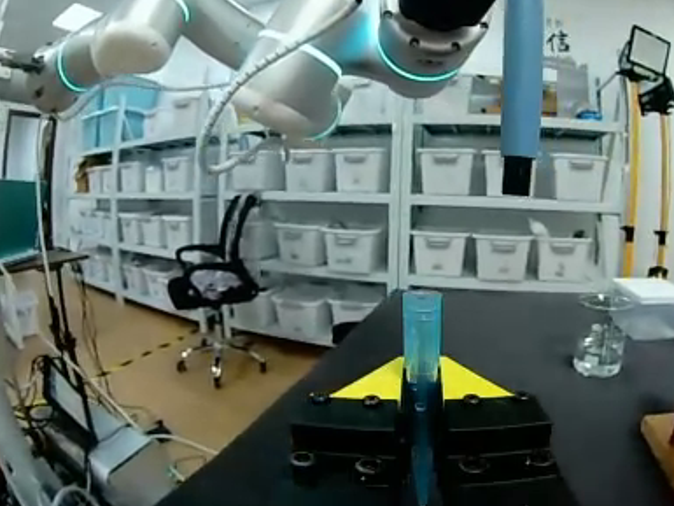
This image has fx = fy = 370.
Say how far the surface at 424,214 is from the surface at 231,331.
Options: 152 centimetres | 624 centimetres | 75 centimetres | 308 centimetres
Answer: 152 centimetres
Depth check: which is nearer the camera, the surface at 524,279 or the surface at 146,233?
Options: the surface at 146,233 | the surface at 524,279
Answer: the surface at 524,279
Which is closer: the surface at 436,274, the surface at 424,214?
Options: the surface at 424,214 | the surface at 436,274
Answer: the surface at 436,274
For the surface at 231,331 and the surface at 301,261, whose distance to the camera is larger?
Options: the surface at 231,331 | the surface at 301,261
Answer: the surface at 231,331
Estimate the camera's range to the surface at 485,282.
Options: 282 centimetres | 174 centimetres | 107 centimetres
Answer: 174 centimetres
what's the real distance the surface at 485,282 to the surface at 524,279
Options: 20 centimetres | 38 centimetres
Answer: 20 centimetres
